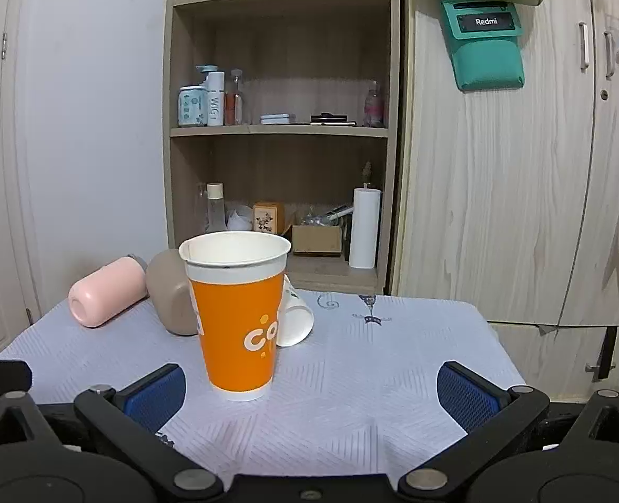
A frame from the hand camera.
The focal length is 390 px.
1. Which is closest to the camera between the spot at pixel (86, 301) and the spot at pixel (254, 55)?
The spot at pixel (86, 301).
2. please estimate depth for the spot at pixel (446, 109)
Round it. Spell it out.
Sixty-four centimetres.
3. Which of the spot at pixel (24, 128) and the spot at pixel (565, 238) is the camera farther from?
The spot at pixel (24, 128).
